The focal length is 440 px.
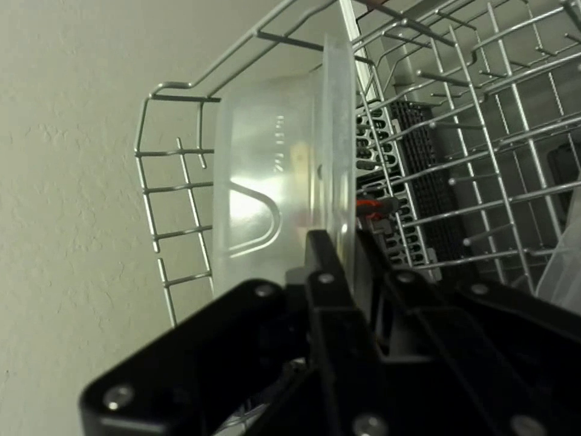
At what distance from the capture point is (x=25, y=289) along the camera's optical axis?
1.259ft

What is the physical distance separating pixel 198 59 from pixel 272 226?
45.0cm

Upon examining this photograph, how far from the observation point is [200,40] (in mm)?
576

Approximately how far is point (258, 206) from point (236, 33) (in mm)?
504

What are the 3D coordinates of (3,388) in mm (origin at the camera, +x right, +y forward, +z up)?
(-241, 359, -143)

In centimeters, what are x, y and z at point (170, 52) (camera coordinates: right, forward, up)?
(-14.8, 54.1, 20.5)

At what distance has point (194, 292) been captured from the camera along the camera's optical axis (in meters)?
0.49

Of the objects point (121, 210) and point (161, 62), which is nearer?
point (121, 210)

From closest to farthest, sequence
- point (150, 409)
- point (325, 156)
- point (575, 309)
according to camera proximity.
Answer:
1. point (150, 409)
2. point (325, 156)
3. point (575, 309)

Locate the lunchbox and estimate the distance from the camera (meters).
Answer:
(261, 176), 0.189 meters

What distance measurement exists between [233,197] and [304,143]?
0.04 m

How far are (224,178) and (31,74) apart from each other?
0.35 metres

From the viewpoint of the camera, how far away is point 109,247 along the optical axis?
1.451ft

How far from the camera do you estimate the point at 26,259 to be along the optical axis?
38.9 centimetres

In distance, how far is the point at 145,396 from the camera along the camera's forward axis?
3.27 inches

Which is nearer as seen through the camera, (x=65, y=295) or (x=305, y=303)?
(x=305, y=303)

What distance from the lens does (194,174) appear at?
0.51 meters

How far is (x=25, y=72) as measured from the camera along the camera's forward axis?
1.387 feet
